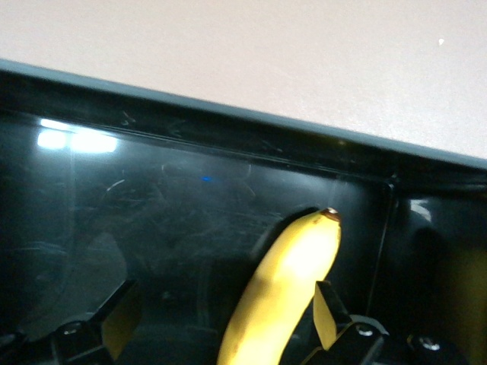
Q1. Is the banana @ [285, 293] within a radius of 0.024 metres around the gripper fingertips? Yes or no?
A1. no

